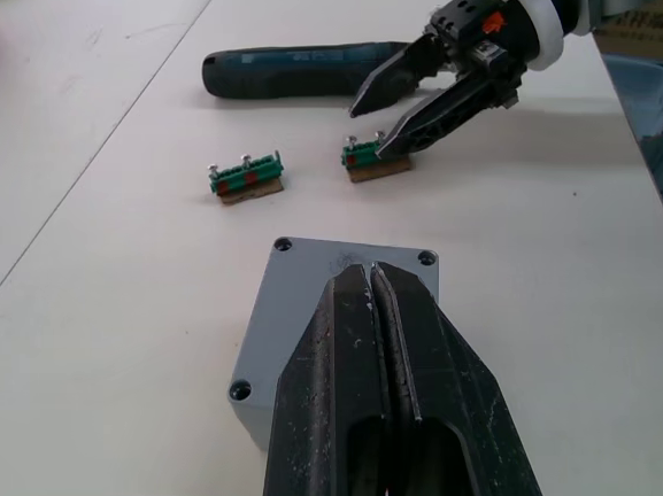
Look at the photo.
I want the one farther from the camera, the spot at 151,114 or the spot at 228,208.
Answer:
spot at 151,114
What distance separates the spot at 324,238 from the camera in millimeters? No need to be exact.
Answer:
273
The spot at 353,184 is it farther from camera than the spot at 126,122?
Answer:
nope
